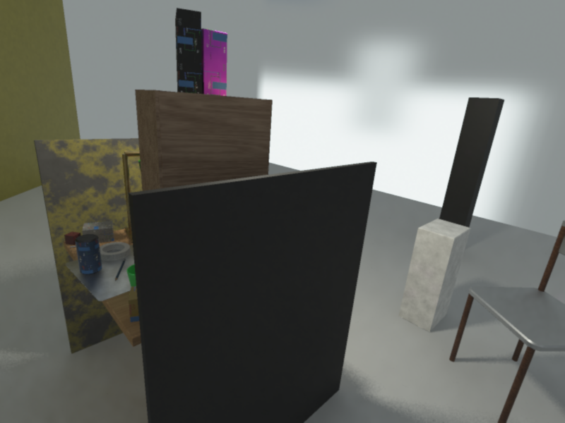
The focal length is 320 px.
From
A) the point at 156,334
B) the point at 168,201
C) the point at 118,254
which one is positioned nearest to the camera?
the point at 168,201

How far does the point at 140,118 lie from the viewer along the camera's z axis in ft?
3.502

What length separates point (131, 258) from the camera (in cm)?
118.6

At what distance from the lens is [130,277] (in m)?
0.935

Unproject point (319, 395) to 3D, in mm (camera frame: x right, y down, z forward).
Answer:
(164, 815, 1408)

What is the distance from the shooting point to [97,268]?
1.070 metres

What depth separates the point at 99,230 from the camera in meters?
1.275

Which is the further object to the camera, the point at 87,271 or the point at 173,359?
the point at 87,271

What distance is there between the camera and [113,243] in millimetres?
1238

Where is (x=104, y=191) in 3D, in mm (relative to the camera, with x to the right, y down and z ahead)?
(-852, -97, 1532)

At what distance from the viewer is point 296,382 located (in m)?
1.231

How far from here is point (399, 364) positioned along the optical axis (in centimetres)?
173.2

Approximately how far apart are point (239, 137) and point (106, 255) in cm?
64.8

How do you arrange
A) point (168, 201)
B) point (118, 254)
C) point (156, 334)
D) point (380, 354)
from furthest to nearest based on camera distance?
point (380, 354), point (118, 254), point (156, 334), point (168, 201)

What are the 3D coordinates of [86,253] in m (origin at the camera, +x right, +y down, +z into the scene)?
(-0.635, 0.136, 1.034)

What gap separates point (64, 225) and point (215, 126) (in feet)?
3.208

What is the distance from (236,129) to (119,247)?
67.3 centimetres

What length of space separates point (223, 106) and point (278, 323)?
2.316 ft

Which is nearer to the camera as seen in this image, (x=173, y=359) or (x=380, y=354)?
(x=173, y=359)

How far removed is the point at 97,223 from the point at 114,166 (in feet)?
1.105

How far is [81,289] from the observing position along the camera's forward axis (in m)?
1.582

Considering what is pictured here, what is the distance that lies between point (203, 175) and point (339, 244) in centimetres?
53.8

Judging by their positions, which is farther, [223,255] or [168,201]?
[223,255]
